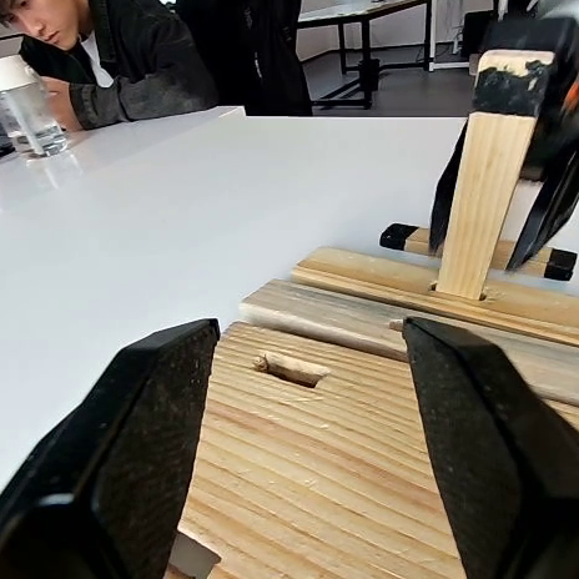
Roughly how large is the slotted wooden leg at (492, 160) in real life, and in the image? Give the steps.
Actual size ≈ 12.2 cm
Endpoints: (461, 296), (518, 51)
Apparent size = √((518 - 461)² + (296 - 51)²) = 252 px
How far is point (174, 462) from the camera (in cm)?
7.1
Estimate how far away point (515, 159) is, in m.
0.175
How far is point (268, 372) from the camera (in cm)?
20.6
